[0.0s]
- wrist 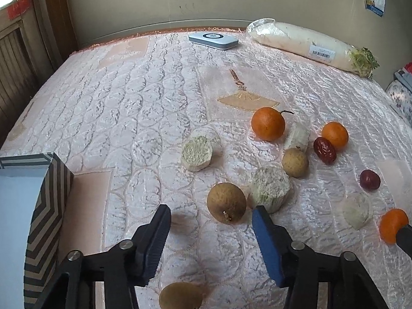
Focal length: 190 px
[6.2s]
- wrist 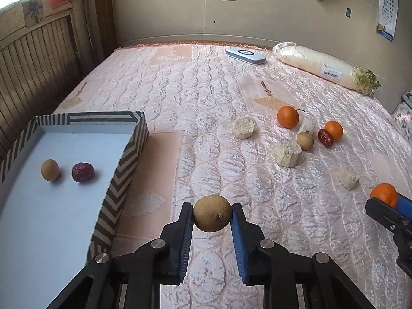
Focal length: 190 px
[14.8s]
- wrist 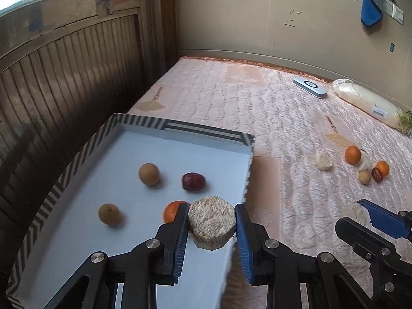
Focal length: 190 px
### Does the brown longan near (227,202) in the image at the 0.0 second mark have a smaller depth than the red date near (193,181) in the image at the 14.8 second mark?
yes

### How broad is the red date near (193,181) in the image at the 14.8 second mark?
2.8 cm

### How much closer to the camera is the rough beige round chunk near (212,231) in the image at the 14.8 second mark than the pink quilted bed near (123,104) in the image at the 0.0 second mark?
10.4 cm

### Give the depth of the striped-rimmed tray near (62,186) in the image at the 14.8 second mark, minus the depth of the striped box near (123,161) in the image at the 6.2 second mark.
2.7 cm

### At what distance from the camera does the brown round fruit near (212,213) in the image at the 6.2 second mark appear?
10.7 cm

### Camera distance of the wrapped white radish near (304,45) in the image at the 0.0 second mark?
28.9 cm

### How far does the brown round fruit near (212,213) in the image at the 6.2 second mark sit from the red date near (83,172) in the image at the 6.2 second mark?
15.4 cm

